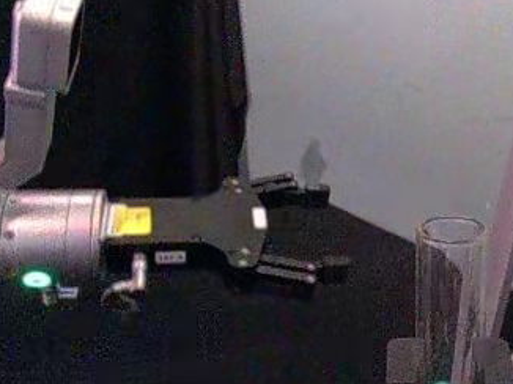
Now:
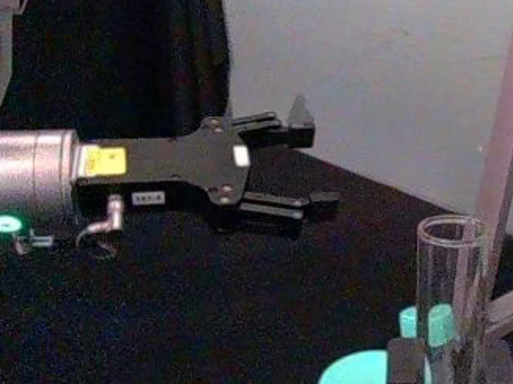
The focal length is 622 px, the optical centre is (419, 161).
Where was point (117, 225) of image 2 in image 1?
[140, 285]
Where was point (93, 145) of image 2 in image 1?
[121, 205]
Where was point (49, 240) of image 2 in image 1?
[74, 291]
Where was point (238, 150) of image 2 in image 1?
[256, 212]
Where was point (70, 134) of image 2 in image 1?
[100, 194]
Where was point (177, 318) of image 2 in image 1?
[189, 368]
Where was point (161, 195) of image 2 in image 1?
[182, 255]
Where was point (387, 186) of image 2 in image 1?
[397, 235]
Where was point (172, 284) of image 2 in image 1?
[185, 331]
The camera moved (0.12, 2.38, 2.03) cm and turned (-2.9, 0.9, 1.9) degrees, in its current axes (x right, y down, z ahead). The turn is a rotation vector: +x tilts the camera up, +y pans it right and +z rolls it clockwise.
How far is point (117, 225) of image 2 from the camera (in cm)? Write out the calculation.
Same point in image 1: (140, 285)
Lens distortion: small
With the camera's turn undone = (140, 285) rotated by (2.9, -0.9, -1.9) degrees = (135, 263)
Disparity in y = 263 − 225 = 38 px
Pixels from centre = 263 − 161 = 102 px
Depth = (focal length × move down − pixels from centre × move ahead) ÷ disparity = (622 × 2.38 − 102 × 2.03) ÷ 38 = (1480.36 − 207.06) ÷ 38 = 1273.3 ÷ 38 = 33.5 cm
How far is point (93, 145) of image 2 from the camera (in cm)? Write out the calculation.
Same point in image 1: (121, 205)
Lens distortion: small
With the camera's turn undone = (121, 205) rotated by (2.9, -0.9, -1.9) degrees = (111, 184)
Disparity in y = 184 − 145 = 39 px
Pixels from centre = 184 − 161 = 23 px
Depth = (focal length × move down − pixels from centre × move ahead) ÷ disparity = (622 × 2.38 − 23 × 2.03) ÷ 39 = (1480.36 − 46.69) ÷ 39 = 1433.67 ÷ 39 = 36.8 cm
